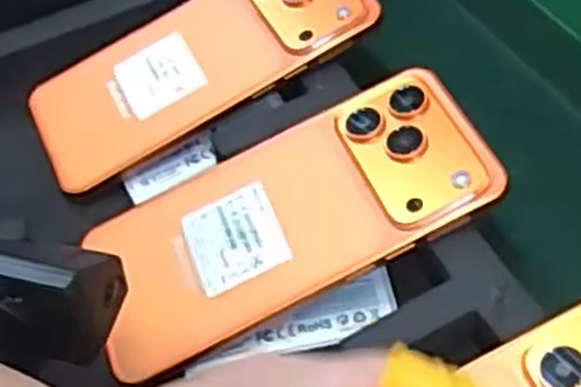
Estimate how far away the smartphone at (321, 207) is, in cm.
34.6
